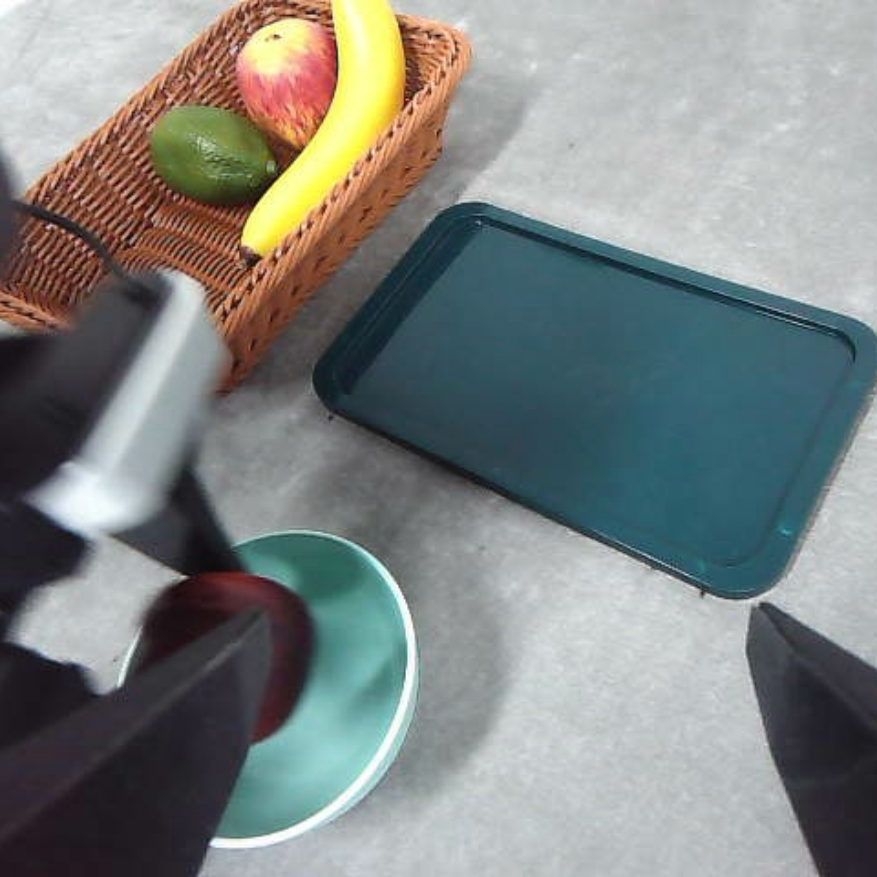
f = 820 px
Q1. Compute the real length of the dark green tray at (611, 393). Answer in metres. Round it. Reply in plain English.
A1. The actual length of the dark green tray at (611, 393) is close to 0.27 meters.

